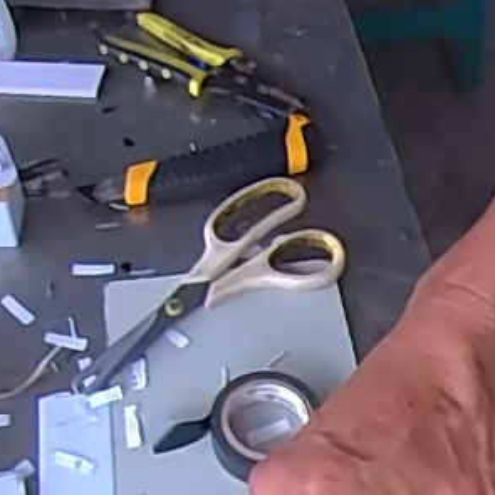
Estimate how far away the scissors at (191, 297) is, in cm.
57.3
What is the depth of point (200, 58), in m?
0.685
